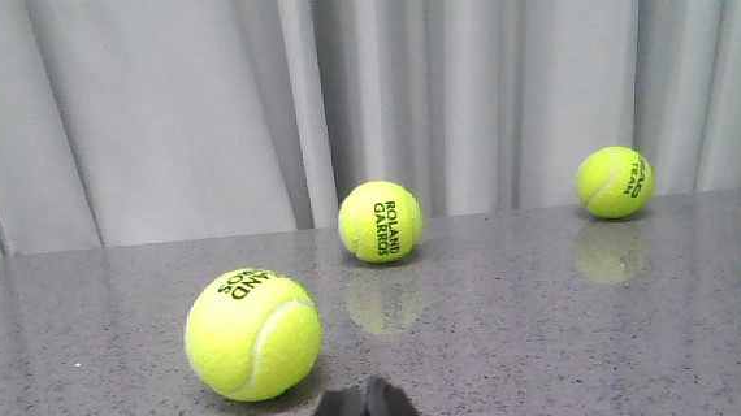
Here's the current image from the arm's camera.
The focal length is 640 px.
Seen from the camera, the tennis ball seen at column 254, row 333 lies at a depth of 30 centimeters.
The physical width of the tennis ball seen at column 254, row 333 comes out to 7 centimeters.
